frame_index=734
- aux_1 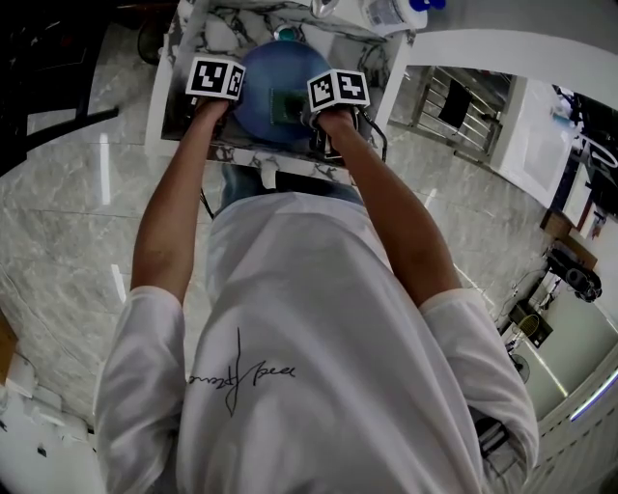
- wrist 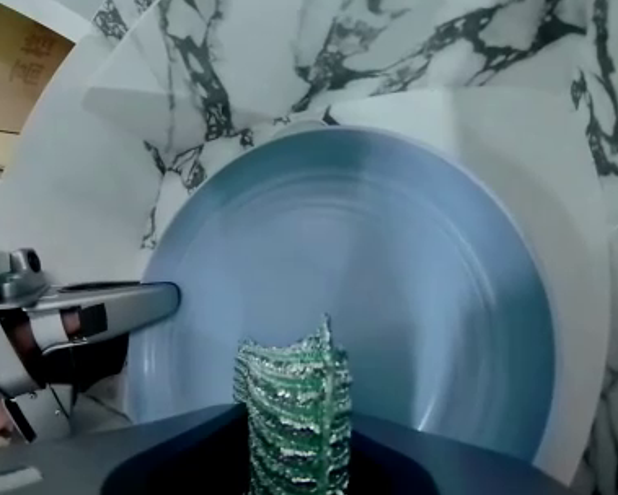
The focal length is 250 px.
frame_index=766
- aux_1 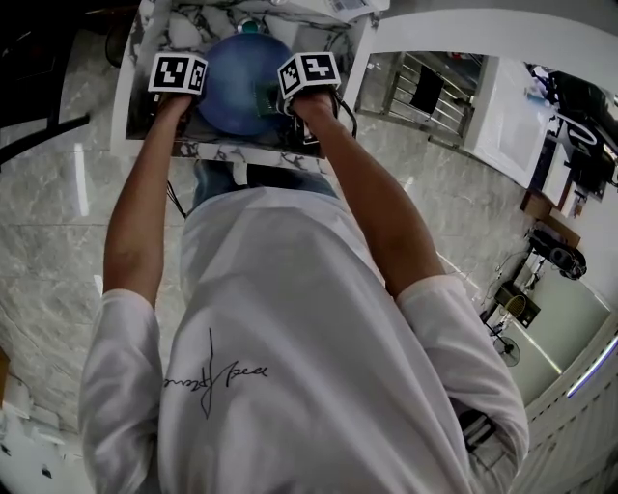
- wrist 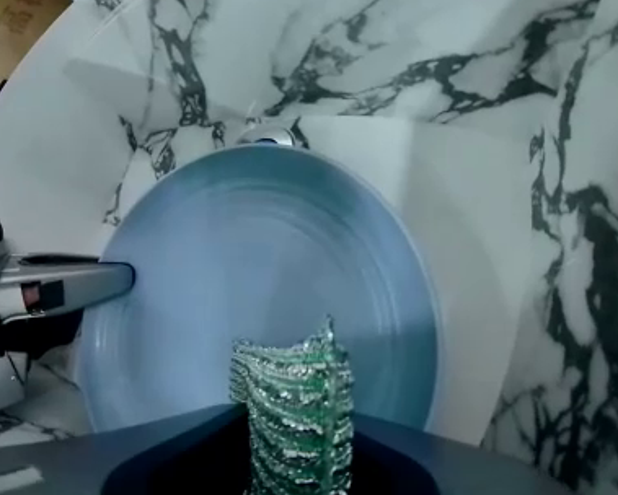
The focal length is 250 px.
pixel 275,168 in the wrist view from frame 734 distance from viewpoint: 15.3 centimeters
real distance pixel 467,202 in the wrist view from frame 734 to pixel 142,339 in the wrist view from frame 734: 22.1 centimeters
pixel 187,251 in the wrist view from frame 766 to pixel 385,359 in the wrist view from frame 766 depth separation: 5.5 centimeters
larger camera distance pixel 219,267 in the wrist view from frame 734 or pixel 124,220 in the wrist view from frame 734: Pixel 124,220 in the wrist view from frame 734
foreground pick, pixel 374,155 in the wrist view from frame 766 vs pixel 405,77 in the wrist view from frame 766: Pixel 405,77 in the wrist view from frame 766
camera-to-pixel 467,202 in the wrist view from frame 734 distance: 9.8 centimeters
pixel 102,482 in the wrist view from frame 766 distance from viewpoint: 2.8 centimeters
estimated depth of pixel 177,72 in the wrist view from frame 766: 16.8 centimeters
